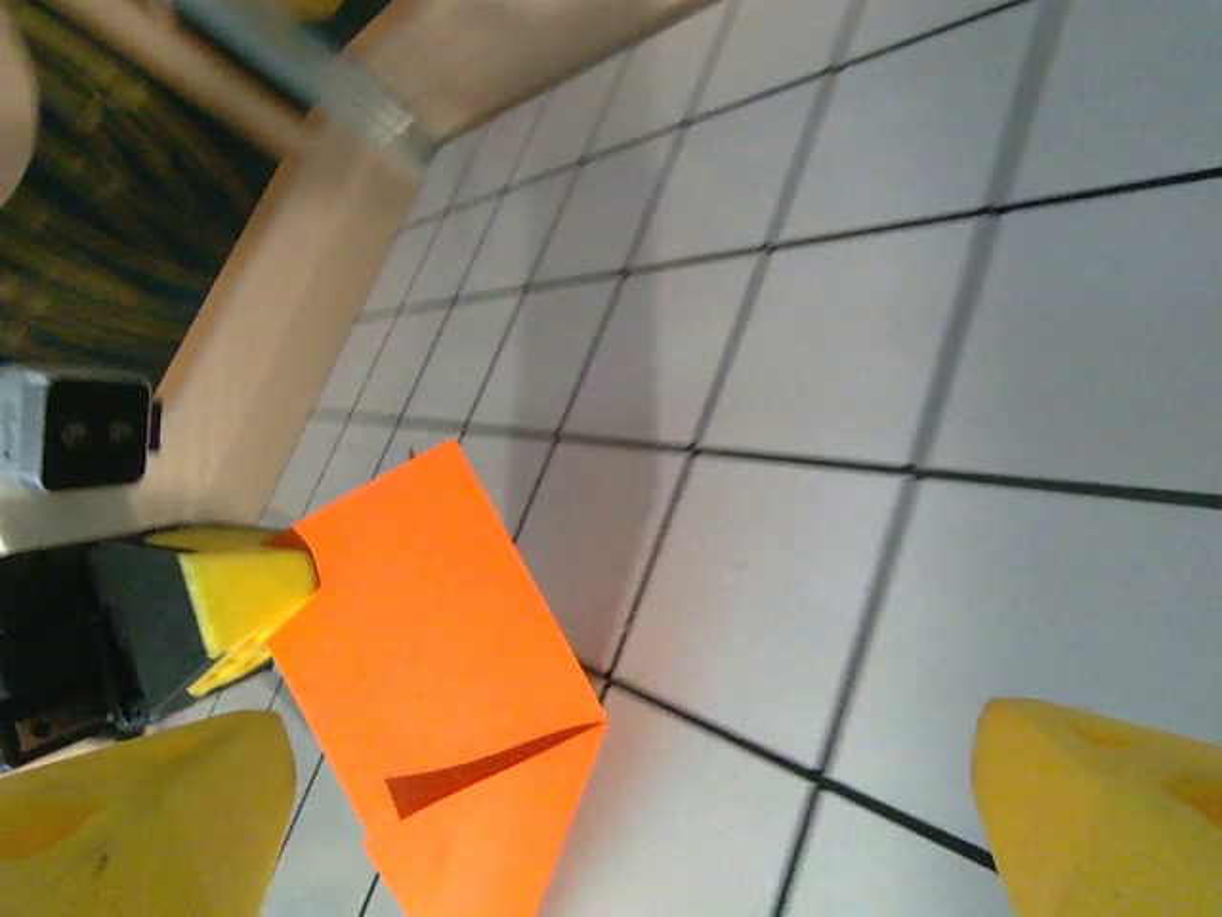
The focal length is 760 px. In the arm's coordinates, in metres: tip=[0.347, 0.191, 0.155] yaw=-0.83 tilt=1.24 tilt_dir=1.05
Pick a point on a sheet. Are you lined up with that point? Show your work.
Sheet: pixel (430, 650)
Going straight down, the gripper lands at: (1030, 881)
Offset right in the picture ~ -0.136 m
Offset up in the picture ~ 0.073 m
Picture right, in the arm's axes = (cos(yaw), sin(yaw)) = (cos(-0.83), sin(-0.83)) = (0.675, -0.738)
Picture up, in the arm's axes = (-sin(yaw), cos(yaw)) = (0.738, 0.675)
Move = offset right * picture right + offset up * picture up = -0.136 * (0.675, -0.738) + 0.073 * (0.738, 0.675) = (-0.038, 0.150) m
Target = tip + move = (0.347, 0.191) + (-0.038, 0.150) = (0.309, 0.341) m
Distance to move = sqrt((-0.038)**2 + 0.150**2) = 0.155 m
Lined up (within 0.02 m)? 0.155 >= 0.02, so no
